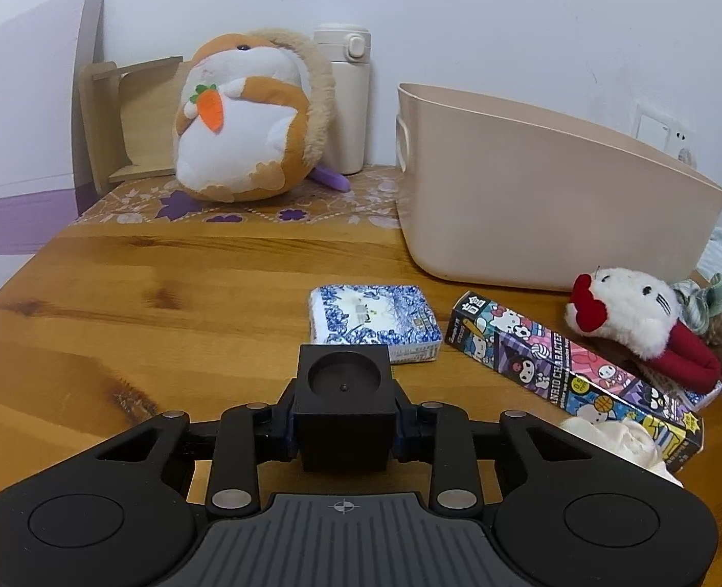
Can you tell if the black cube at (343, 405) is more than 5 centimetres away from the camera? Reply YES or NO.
YES
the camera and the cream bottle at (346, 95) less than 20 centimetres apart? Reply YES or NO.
NO
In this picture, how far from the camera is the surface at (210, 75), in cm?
27.4
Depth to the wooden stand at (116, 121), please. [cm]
39.3
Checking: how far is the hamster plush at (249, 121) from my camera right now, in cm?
28.3
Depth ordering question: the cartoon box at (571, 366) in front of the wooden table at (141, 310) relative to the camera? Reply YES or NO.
YES
